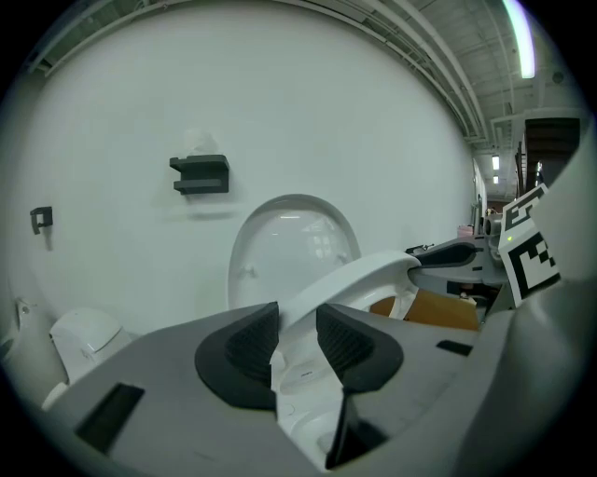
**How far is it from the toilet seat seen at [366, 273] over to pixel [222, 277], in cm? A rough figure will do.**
51

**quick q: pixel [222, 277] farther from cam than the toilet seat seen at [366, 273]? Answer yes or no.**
Yes

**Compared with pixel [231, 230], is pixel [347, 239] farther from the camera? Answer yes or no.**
No

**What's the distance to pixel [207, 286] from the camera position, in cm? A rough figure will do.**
46

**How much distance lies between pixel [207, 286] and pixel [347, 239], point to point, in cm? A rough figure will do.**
52

